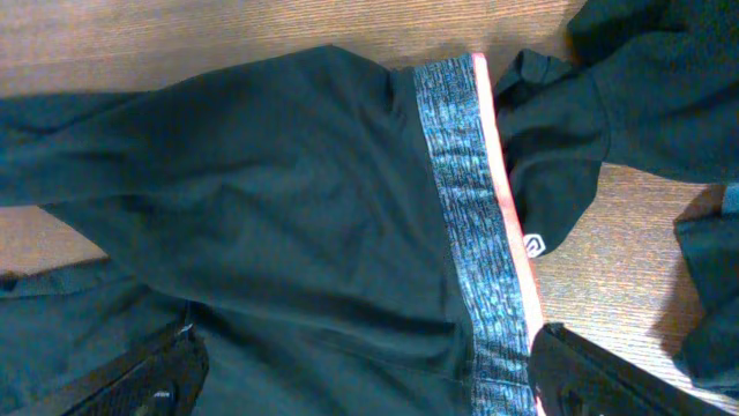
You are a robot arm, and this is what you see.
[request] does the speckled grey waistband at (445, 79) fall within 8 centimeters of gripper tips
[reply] no
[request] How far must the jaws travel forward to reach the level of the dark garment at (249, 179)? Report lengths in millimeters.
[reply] 203
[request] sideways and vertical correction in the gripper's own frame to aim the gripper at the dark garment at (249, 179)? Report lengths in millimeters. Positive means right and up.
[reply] -92, -31
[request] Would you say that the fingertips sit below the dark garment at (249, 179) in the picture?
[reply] yes
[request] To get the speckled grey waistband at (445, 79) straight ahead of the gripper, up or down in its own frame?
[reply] up
